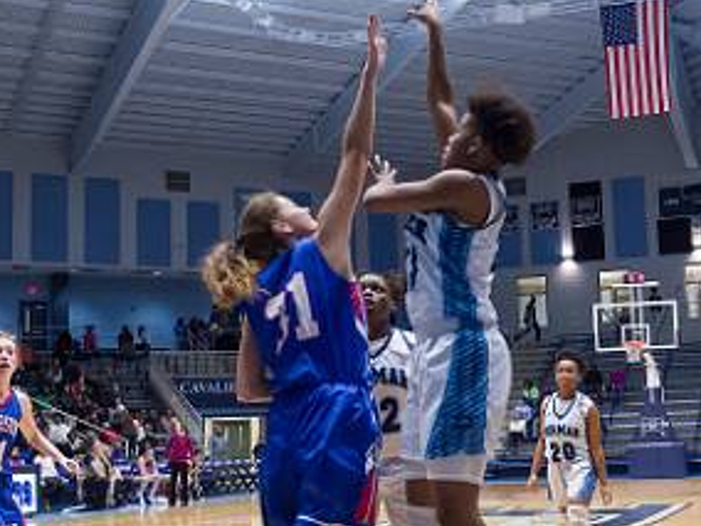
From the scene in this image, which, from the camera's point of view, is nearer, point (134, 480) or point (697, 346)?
point (134, 480)

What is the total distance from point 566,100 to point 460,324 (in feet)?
88.1

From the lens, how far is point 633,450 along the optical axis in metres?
24.7

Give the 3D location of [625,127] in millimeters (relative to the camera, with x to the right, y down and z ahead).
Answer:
(7639, -3761, 33078)

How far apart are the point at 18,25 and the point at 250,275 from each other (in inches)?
833

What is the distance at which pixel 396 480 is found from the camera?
17.1ft

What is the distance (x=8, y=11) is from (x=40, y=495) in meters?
8.89

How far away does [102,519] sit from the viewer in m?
18.2

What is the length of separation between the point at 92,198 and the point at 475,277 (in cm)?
2923

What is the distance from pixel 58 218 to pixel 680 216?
16556mm

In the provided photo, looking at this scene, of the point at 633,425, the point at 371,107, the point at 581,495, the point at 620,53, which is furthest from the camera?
the point at 633,425

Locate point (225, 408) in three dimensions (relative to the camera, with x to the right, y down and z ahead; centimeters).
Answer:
(-301, 355, 2954)

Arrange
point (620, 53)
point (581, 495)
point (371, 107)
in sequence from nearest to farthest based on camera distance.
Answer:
point (371, 107), point (581, 495), point (620, 53)

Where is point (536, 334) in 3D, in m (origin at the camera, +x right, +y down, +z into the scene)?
(5.18, 1.99, 33.14)

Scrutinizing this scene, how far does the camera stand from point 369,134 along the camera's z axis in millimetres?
3389

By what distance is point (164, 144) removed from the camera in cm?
3232

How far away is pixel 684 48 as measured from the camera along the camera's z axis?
28.1 meters

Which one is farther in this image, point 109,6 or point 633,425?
point 633,425

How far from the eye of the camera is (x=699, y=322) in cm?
3218

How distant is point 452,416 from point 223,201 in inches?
1185

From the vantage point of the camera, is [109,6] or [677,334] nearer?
[109,6]

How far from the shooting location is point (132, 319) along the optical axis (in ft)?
113

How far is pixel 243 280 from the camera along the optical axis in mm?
3747
